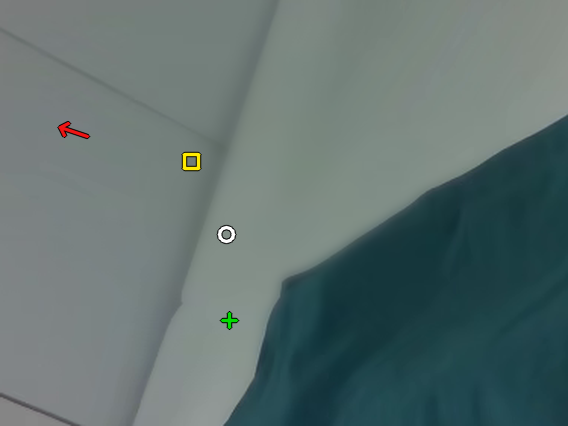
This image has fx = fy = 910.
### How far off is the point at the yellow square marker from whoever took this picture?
approximately 1.138 metres

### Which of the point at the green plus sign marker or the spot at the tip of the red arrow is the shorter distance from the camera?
the point at the green plus sign marker

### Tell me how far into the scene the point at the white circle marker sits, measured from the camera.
approximately 0.983 metres

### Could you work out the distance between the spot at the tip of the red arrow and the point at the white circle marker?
approximately 0.253 metres

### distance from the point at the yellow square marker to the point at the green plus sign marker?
approximately 0.345 metres

